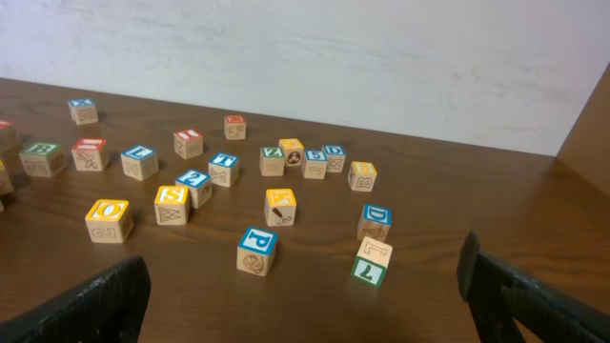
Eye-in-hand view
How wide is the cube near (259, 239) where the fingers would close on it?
3.2 centimetres
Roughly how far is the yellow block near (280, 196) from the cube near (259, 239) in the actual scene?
6.9 centimetres
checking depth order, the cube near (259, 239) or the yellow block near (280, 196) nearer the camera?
The cube
